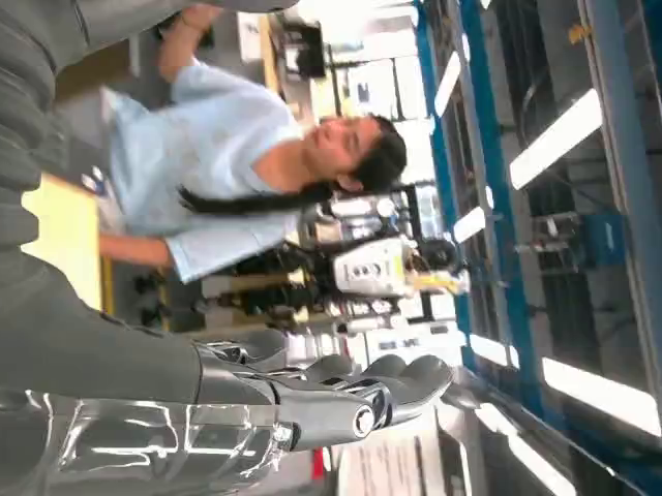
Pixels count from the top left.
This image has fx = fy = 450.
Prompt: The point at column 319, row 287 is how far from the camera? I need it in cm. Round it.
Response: 224cm

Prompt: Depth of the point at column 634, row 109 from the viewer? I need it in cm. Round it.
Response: 219cm

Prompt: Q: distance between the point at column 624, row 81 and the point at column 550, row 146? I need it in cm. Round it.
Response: 69cm

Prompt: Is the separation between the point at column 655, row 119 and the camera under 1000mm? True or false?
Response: false

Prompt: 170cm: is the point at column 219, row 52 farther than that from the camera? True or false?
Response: true

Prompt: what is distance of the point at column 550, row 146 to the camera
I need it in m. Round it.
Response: 2.88m

